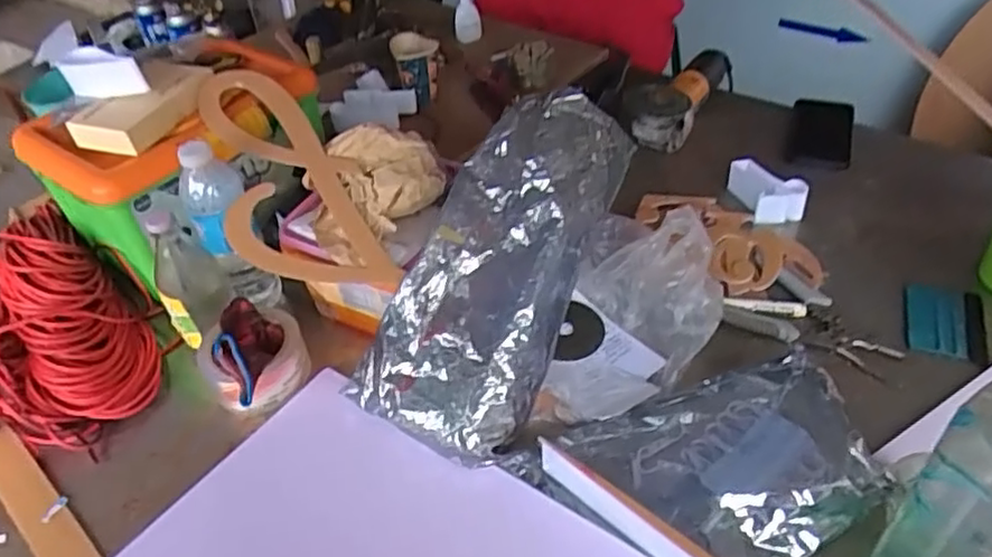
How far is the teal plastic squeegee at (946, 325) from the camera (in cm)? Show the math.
Edges: (904, 325), (985, 325)
Actual size: about 8.2 cm
Size in the image = 985 - 904 = 81 px
Focal length: about 730 px
Distance from the camera = focal length * actual size / size in the image = 730 * 8.2 / 81 = 73.9 cm
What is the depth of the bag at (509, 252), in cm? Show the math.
Edges: (583, 94), (418, 439)
Actual size: about 36.6 cm
Size in the image = sqrt((583 - 418)^2 + (439 - 94)^2) = 382 px
Distance from the camera = focal length * actual size / size in the image = 730 * 36.6 / 382 = 69.9 cm
